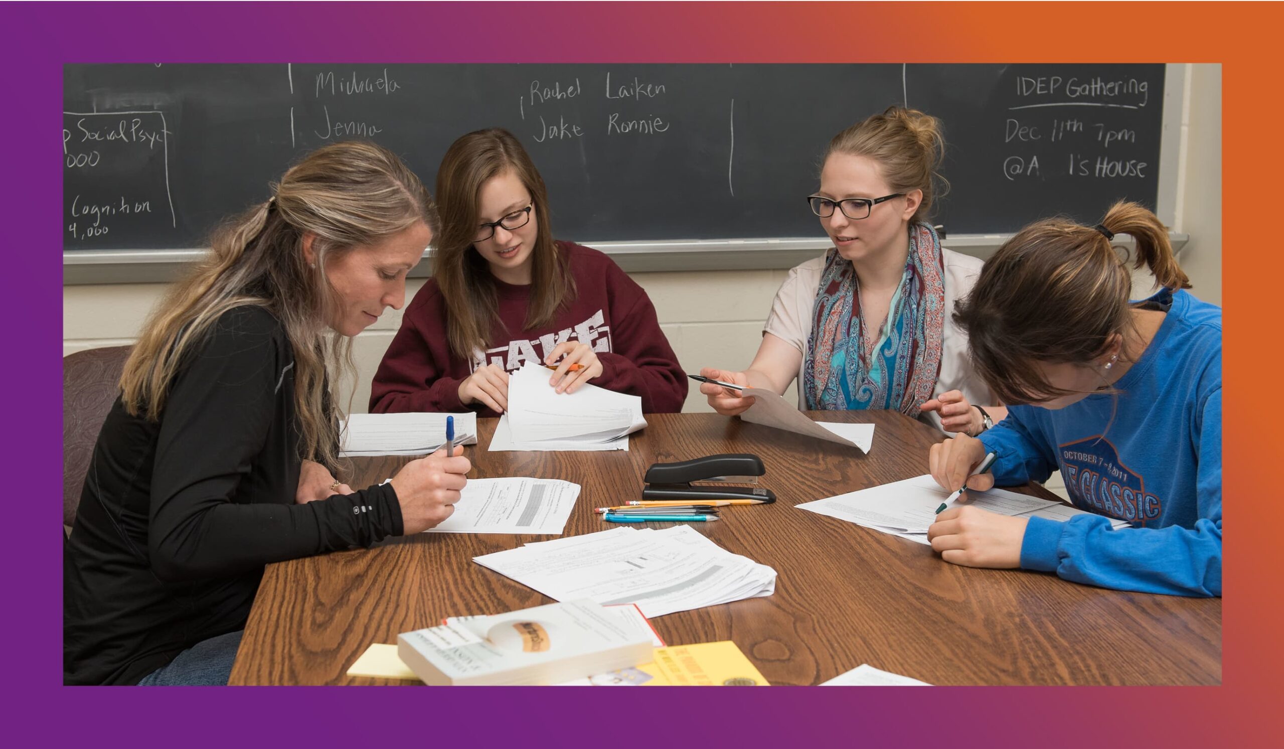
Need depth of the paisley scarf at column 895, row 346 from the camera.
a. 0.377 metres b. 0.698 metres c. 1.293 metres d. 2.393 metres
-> d.
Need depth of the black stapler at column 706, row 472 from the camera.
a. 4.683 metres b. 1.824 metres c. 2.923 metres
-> b.
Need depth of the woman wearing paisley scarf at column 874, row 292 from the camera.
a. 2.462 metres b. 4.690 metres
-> a.
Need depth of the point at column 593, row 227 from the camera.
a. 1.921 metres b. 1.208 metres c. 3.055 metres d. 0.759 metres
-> c.
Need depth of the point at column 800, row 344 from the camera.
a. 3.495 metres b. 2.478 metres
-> b.
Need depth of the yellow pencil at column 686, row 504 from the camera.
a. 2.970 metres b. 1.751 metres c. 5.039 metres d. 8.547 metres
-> b.
